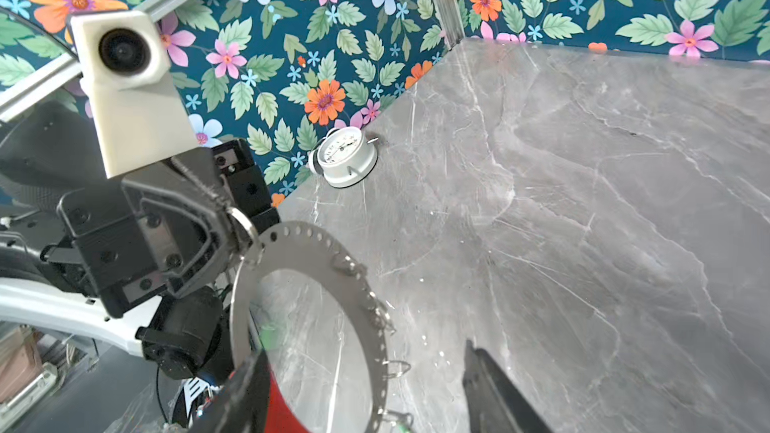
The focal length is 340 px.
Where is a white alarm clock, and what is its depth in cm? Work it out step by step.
Pixel: (343, 158)
Edges: (324, 177), (365, 136)
Apparent span = √((365 - 324)² + (177 - 136)²) = 58 px
Actual span ≈ 10.6 cm
Distance from the camera = focal length × actual span / apparent span = 340 × 10.6 / 58 = 62.1 cm
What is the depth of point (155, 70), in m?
0.174
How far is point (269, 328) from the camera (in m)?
0.504
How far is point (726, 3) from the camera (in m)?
0.449
